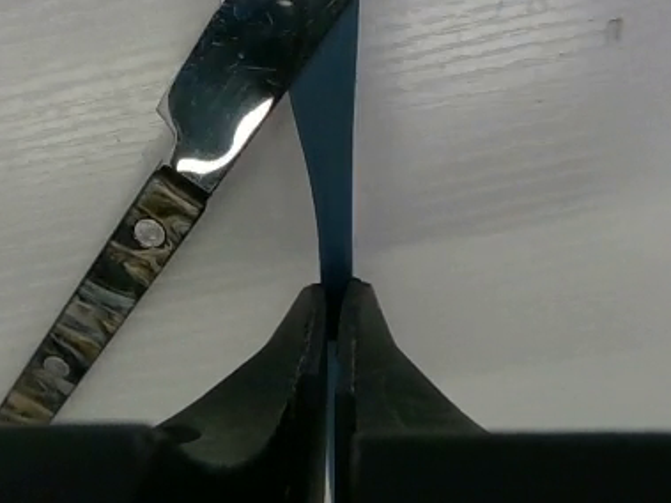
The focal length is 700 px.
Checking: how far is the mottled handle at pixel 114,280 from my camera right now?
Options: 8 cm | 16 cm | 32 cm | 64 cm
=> 16 cm
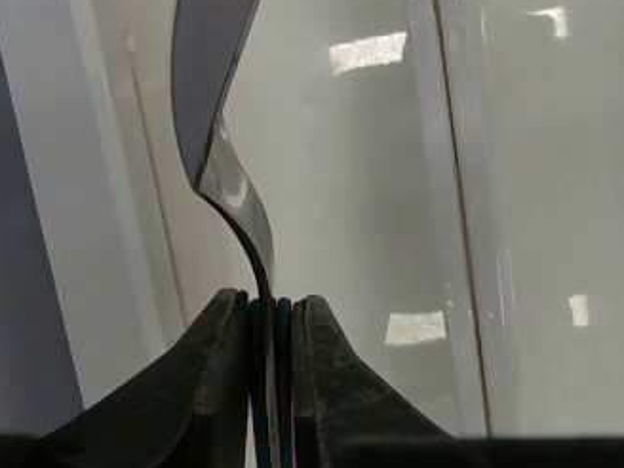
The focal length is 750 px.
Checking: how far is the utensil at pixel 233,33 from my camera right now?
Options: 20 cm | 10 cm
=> 10 cm
